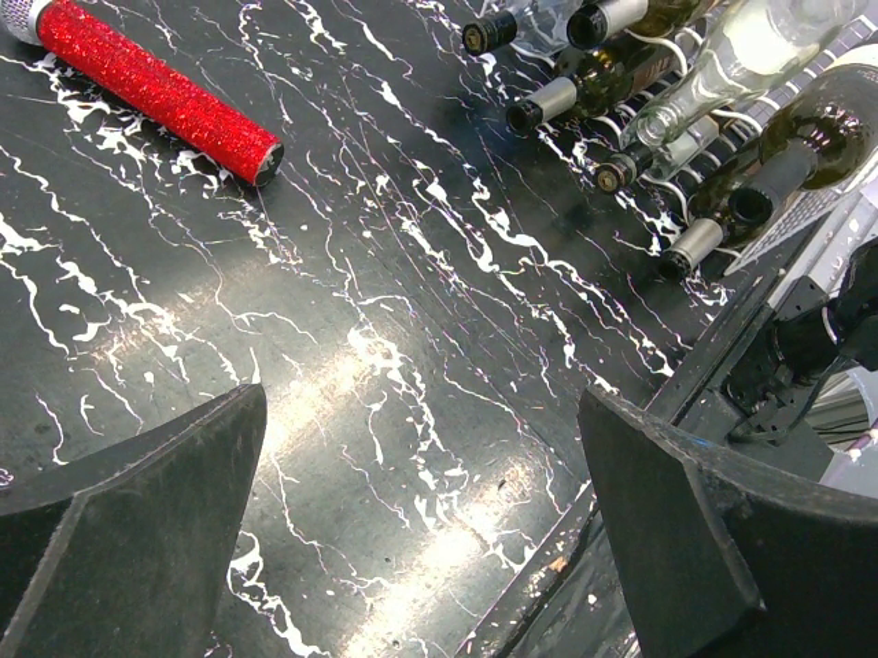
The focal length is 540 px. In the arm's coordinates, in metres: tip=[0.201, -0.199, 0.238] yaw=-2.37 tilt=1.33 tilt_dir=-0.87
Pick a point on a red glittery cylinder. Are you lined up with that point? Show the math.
Red glittery cylinder: pixel (72, 33)
Going straight down, the gripper lands at: (320, 505)
Error right in the picture ≈ -0.210 m
Error up in the picture ≈ 0.308 m
Picture right, in the arm's axes = (cos(yaw), sin(yaw)) = (cos(-2.37), sin(-2.37)) = (-0.717, -0.697)
Picture up, in the arm's axes = (-sin(yaw), cos(yaw)) = (0.697, -0.717)
Move = error right · picture right + error up · picture up = -0.210 · (-0.717, -0.697) + 0.308 · (0.697, -0.717) = (0.365, -0.074) m
Target = tip + move = (0.201, -0.199) + (0.365, -0.074) = (0.566, -0.273) m
Length of the move = √(0.365² + (-0.074)²) = 0.372 m
Lined up (within 0.02 m)? 0.372 ≥ 0.02, so no
